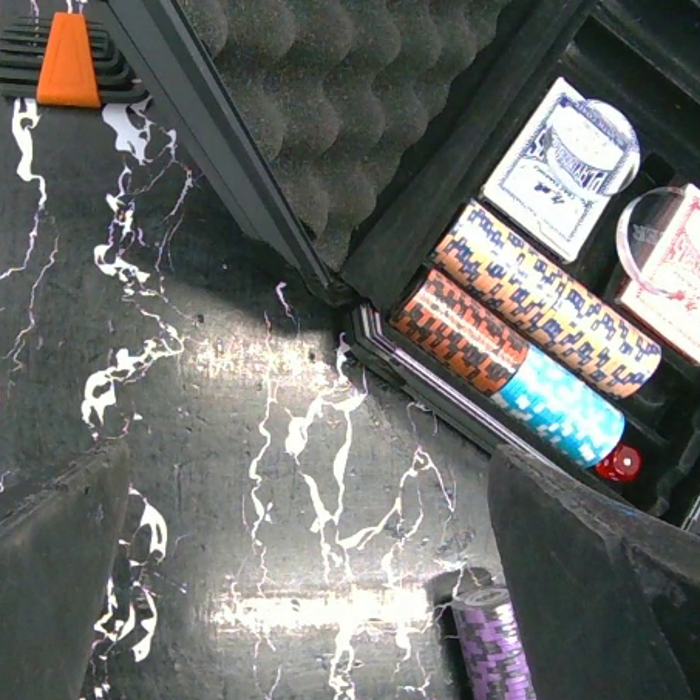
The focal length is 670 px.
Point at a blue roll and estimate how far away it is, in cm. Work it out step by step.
Position in the image: (575, 421)
Opposite edges: (514, 374), (611, 448)
Size in pixels = sqrt((611 - 514)**2 + (448 - 374)**2) = 122 px
True size ~ 6.6 cm
Distance = focal length * true size / size in pixels = 670 * 6.6 / 122 = 36.2 cm
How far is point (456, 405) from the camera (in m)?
0.334
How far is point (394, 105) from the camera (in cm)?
31.1
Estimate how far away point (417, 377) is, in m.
0.335
